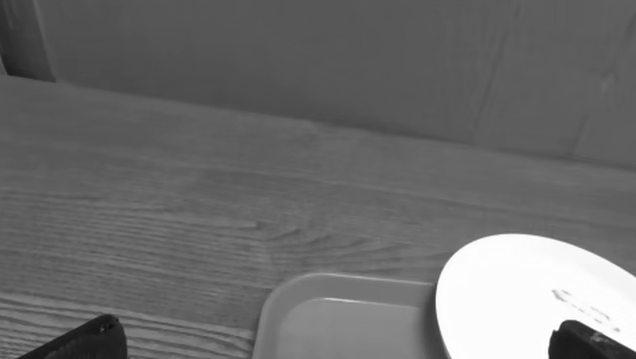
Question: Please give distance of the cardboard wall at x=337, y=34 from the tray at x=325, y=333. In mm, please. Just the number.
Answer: 398

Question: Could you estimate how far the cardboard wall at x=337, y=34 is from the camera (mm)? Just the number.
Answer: 567

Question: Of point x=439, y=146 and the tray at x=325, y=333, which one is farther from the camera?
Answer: point x=439, y=146

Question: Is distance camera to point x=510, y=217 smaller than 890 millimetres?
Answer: yes

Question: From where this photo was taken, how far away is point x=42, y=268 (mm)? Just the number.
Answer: 326

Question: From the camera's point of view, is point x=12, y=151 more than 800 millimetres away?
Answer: no

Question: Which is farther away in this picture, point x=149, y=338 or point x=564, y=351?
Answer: point x=149, y=338

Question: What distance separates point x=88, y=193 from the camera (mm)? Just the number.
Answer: 415

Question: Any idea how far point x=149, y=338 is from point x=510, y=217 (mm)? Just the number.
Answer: 362

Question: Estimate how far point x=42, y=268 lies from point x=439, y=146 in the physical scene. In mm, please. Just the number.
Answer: 463

